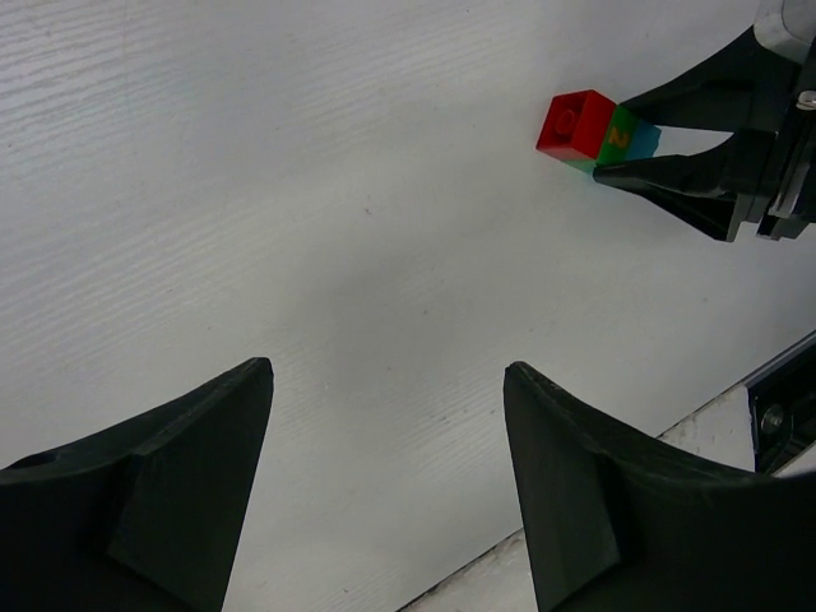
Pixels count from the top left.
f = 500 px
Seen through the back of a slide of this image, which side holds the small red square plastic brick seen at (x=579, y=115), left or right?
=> Left
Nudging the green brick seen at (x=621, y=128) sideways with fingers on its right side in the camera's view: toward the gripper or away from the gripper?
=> Toward the gripper
